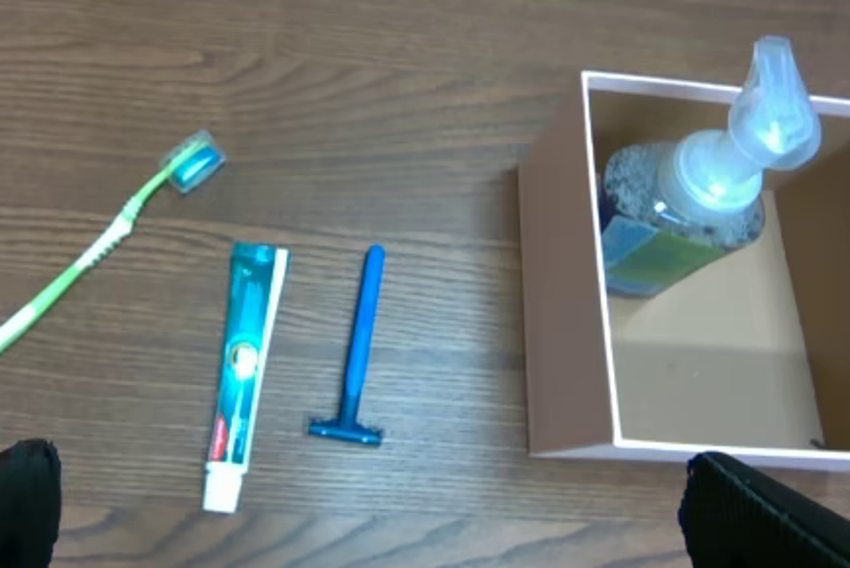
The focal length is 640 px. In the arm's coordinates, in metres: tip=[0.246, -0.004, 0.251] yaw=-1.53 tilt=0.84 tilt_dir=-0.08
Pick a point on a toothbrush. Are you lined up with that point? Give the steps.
Toothbrush: pixel (187, 166)
Spot straight below the gripper: (308, 491)
Offset right in the picture ≈ -0.081 m
Offset up in the picture ≈ 0.181 m
Picture right, in the arm's axes = (cos(yaw), sin(yaw)) = (cos(-1.53), sin(-1.53)) = (0.041, -0.999)
Picture up, in the arm's axes = (-sin(yaw), cos(yaw)) = (0.999, 0.041)
Move = offset right × picture right + offset up × picture up = -0.081 × (0.041, -0.999) + 0.181 × (0.999, 0.041) = (0.177, 0.088) m
Target = tip + move = (0.246, -0.004) + (0.177, 0.088) = (0.423, 0.084) m
Length of the move = √(0.177² + 0.088²) = 0.198 m
Lined up (within 0.02 m)? 0.198 ≥ 0.02, so no
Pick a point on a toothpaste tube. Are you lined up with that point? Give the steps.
Toothpaste tube: pixel (258, 268)
Spot straight below the gripper: (308, 491)
Offset right in the picture ≈ -0.035 m
Offset up in the picture ≈ 0.121 m
Picture right, in the arm's axes = (cos(yaw), sin(yaw)) = (cos(-1.53), sin(-1.53)) = (0.041, -0.999)
Picture up, in the arm's axes = (-sin(yaw), cos(yaw)) = (0.999, 0.041)
Move = offset right × picture right + offset up × picture up = -0.035 × (0.041, -0.999) + 0.121 × (0.999, 0.041) = (0.119, 0.040) m
Target = tip + move = (0.246, -0.004) + (0.119, 0.040) = (0.365, 0.036) m
Length of the move = √(0.119² + 0.040²) = 0.126 m
Lined up (within 0.02 m)? 0.126 ≥ 0.02, so no
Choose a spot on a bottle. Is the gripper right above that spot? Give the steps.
Bottle: pixel (680, 187)
Spot straight below the gripper: (308, 491)
Offset right in the picture ≈ 0.160 m
Offset up in the picture ≈ 0.131 m
Picture right, in the arm's axes = (cos(yaw), sin(yaw)) = (cos(-1.53), sin(-1.53)) = (0.041, -0.999)
Picture up, in the arm's axes = (-sin(yaw), cos(yaw)) = (0.999, 0.041)
Move = offset right × picture right + offset up × picture up = 0.160 × (0.041, -0.999) + 0.131 × (0.999, 0.041) = (0.137, -0.154) m
Target = tip + move = (0.246, -0.004) + (0.137, -0.154) = (0.383, -0.158) m
Length of the move = √(0.137² + (-0.154)²) = 0.206 m
Lined up (within 0.02 m)? 0.206 ≥ 0.02, so no
